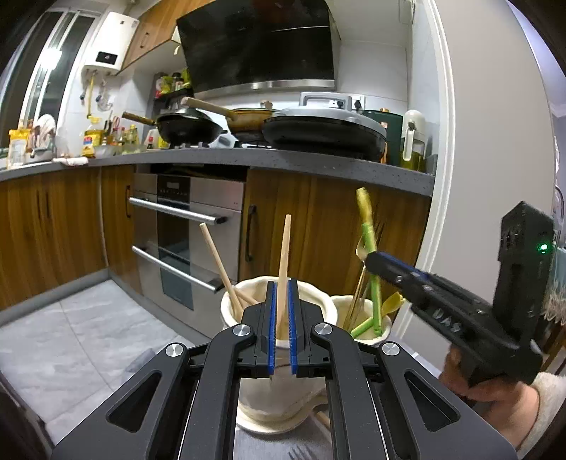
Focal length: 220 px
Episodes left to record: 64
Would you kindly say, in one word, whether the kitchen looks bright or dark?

Bright

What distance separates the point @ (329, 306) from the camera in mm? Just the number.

155

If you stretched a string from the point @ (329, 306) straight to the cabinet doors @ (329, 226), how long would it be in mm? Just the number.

338

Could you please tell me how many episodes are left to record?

64 episodes

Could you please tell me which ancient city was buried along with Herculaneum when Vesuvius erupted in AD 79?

Pompeii

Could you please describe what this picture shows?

A black robotic gripper, with a hand visible at the right, is in a kitchen near white containers holding utensils, with wooden cabinets, a built-in oven and pans on a dark countertop behind.

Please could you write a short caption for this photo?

A black gripper beside white utensil holders in a kitchen.

